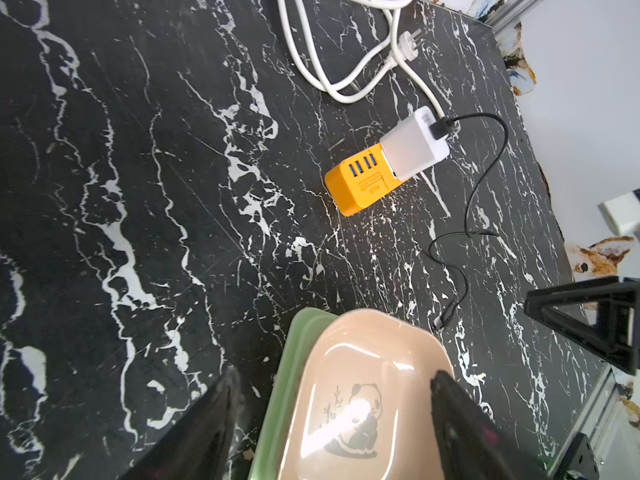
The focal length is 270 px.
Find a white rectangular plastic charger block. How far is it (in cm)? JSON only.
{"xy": [413, 151], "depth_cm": 26.3}
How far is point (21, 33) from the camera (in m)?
0.176
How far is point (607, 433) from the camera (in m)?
0.492
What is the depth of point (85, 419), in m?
0.160
